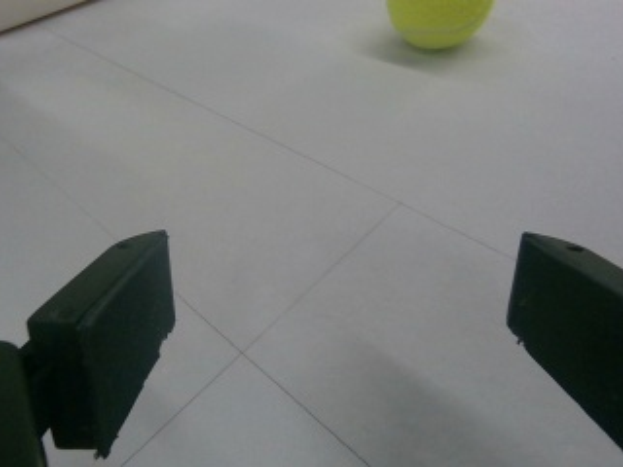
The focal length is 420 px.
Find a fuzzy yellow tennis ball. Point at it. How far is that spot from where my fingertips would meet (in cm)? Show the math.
Where the fingertips would meet: pixel (334, 257), depth ≈ 11.2 cm
Fuzzy yellow tennis ball: pixel (435, 24), depth ≈ 25.1 cm
Ahead = object depth − fingertip depth = 25.1 − 11.2 = 13.9 cm
Right of the fingertips ≈ 7.1 cm
Down from the fingertips ≈ -13.1 cm
Straight-line distance = √(ahead² + right² + down²) = √(13.9² + 7.1² + (-13.1)²) = 20.4 cm
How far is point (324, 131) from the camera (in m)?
0.23
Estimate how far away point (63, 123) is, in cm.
24.9
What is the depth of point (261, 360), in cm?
13.8
